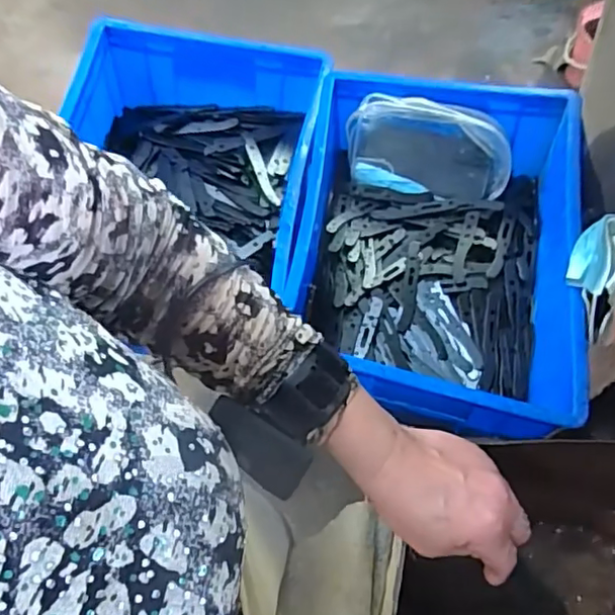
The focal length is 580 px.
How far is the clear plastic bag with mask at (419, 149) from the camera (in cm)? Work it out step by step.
Opposite edges: (346, 135), (511, 162)
Actual span ≈ 20.7 cm
Apparent span = √((511 − 346)² + (162 − 135)²) = 167 px
Distance from the camera = focal length × actual span / apparent span = 580 × 20.7 / 167 = 71.9 cm
